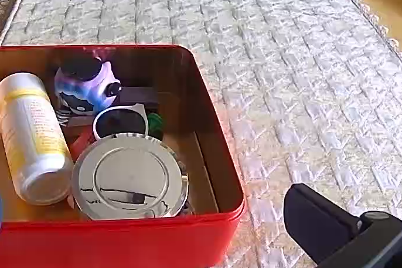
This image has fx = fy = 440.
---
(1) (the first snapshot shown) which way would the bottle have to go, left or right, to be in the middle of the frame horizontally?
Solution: right
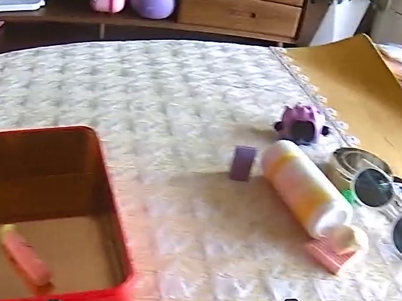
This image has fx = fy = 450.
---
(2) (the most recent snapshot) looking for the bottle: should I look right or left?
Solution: right
